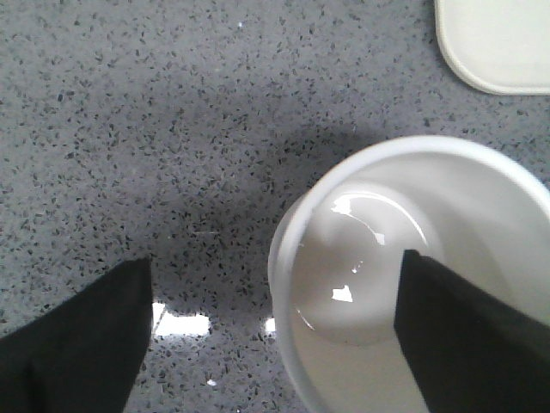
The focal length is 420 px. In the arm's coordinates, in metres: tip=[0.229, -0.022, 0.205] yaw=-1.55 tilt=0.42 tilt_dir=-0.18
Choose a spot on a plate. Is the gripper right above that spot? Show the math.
Plate: at (498, 44)
Spot straight below the gripper: (273, 307)
Offset right in the picture: about 0.122 m
Offset up in the picture: about 0.116 m
Picture right, in the arm's axes = (cos(yaw), sin(yaw)) = (cos(-1.55), sin(-1.55)) = (0.021, -1.000)
Picture up, in the arm's axes = (-sin(yaw), cos(yaw)) = (1.000, 0.021)
Move = offset right * picture right + offset up * picture up = 0.122 * (0.021, -1.000) + 0.116 * (1.000, 0.021) = (0.119, -0.120) m
Goal = tip + move = (0.229, -0.022) + (0.119, -0.120) = (0.348, -0.142) m
Length of the move = sqrt(0.119^2 + (-0.120)^2) = 0.169 m
Lined up (within 0.02 m)? 0.169 >= 0.02, so no
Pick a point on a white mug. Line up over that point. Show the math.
White mug: at (361, 249)
Spot straight below the gripper: (273, 307)
Offset right in the picture: about 0.052 m
Offset up in the picture: about 0.010 m
Picture right, in the arm's axes = (cos(yaw), sin(yaw)) = (cos(-1.55), sin(-1.55)) = (0.021, -1.000)
Picture up, in the arm's axes = (-sin(yaw), cos(yaw)) = (1.000, 0.021)
Move = offset right * picture right + offset up * picture up = 0.052 * (0.021, -1.000) + 0.010 * (1.000, 0.021) = (0.011, -0.052) m
Goal = tip + move = (0.229, -0.022) + (0.011, -0.052) = (0.240, -0.074) m
Length of the move = sqrt(0.011^2 + (-0.052)^2) = 0.053 m
Lined up before moving (within 0.02 m)? 0.053 >= 0.02, so no
